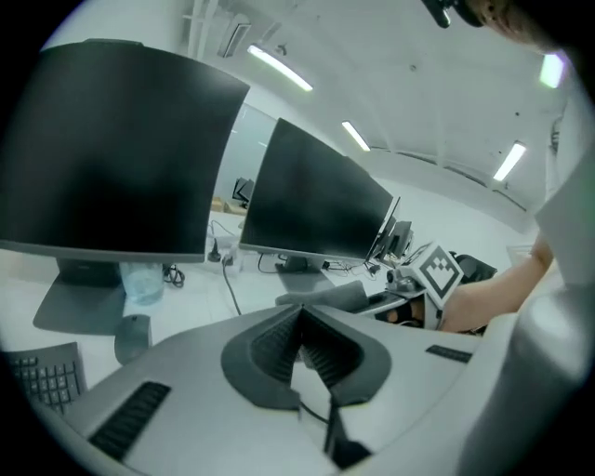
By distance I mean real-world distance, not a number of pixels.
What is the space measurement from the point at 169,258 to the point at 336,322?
25.2 centimetres

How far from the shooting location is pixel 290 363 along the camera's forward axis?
0.09 meters

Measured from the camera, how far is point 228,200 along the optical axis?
2351 millimetres

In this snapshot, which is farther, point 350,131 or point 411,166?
point 411,166

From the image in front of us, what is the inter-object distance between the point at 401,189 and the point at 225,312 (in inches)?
180.58

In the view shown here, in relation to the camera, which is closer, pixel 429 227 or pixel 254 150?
pixel 254 150

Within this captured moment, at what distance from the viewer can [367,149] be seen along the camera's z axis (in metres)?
3.13

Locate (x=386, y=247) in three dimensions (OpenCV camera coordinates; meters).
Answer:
(0.854, 0.116, 1.247)

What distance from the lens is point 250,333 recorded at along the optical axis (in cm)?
6.2

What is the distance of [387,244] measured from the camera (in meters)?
1.24

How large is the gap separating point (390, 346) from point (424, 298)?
0.14 m

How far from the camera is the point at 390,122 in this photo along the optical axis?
2449mm

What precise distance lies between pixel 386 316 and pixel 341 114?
14.885 ft

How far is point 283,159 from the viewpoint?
11.68 inches

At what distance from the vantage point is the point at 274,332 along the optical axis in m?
0.07

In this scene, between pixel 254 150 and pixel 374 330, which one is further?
pixel 254 150

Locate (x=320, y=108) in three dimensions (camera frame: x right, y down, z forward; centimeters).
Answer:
(49.8, -304.2, 263.2)
